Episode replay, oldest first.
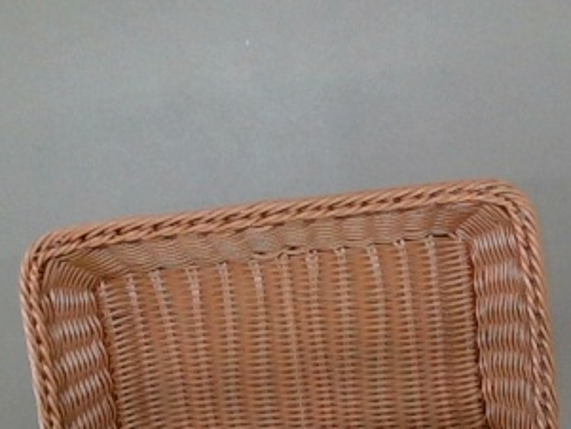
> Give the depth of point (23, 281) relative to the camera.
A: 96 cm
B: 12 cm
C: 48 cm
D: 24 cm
C
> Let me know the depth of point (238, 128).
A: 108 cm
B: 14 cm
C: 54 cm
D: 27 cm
C
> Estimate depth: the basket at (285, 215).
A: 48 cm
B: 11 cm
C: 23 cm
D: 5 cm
A
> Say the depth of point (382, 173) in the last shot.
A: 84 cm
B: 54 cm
B
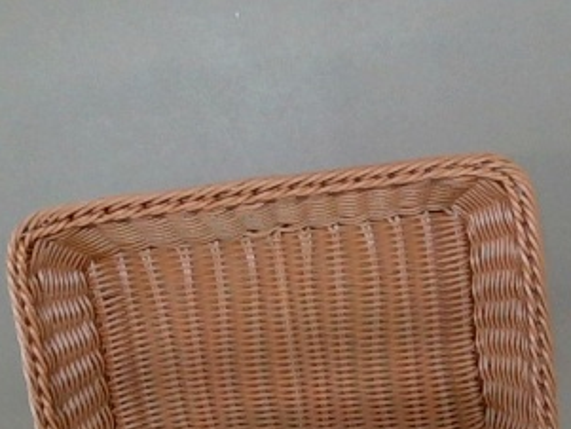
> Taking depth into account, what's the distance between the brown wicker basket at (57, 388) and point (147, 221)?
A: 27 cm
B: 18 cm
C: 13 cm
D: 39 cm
C
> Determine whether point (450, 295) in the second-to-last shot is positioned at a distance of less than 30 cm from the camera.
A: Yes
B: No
B
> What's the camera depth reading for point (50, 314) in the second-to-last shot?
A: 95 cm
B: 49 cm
B
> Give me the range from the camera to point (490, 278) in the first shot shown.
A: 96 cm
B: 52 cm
B
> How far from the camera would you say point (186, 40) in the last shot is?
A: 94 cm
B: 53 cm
B
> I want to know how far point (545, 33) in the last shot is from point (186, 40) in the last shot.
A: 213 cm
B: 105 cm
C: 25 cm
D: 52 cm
C
